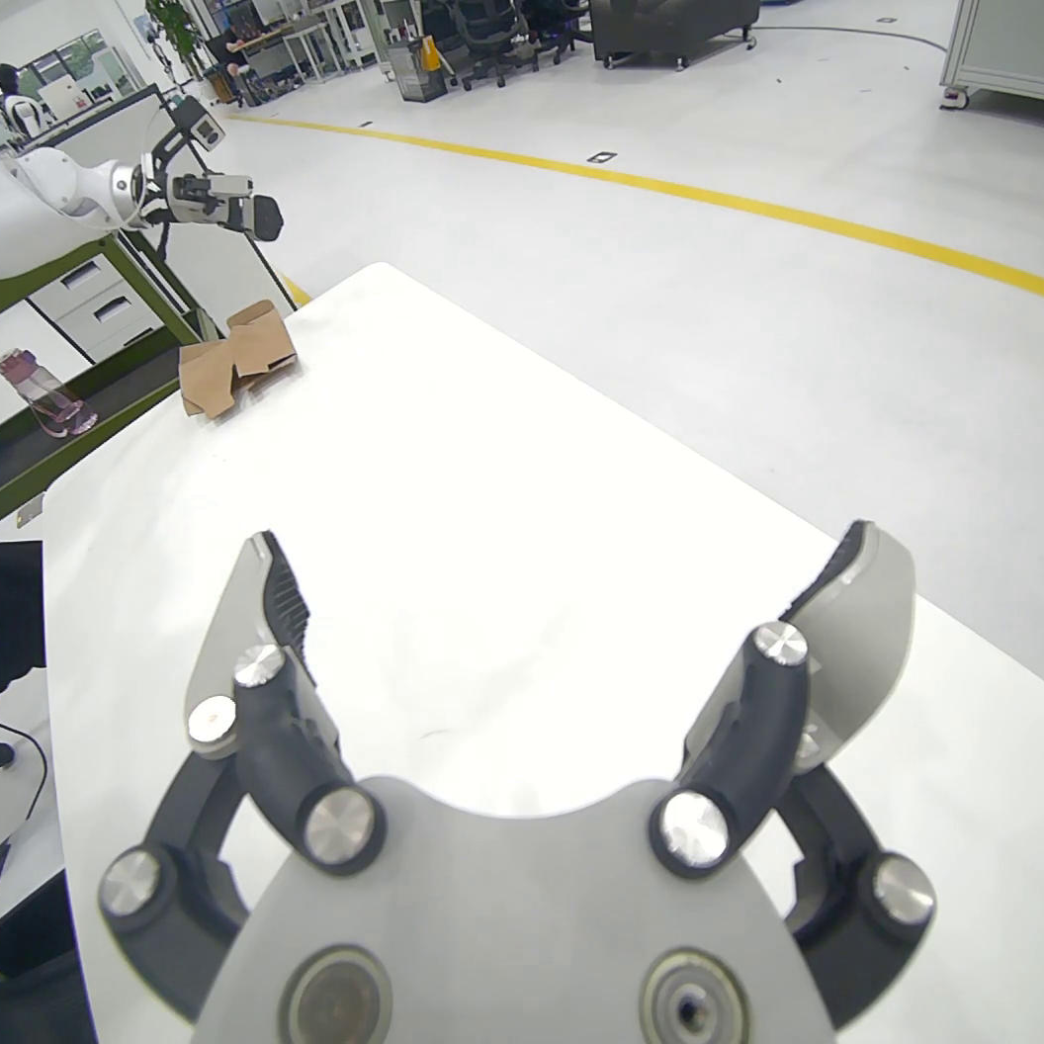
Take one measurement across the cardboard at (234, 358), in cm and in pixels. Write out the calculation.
Actual size ≈ 15.3 cm
Edge pixels: (182, 392), (284, 328)
Apparent size = √((284 − 182)² + (392 − 328)²) = 120 px
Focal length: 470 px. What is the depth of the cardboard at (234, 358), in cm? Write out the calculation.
Depth = focal length × actual size ÷ apparent size = 470 × 15.3 ÷ 120 = 59.9 cm
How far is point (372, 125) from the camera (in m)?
3.206
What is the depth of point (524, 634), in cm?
34.8
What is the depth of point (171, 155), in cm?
55.1
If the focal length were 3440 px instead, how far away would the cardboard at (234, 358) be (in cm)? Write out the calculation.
Depth = focal length × actual size ÷ apparent size = 3440 × 15.3 ÷ 120 = 438.6 cm
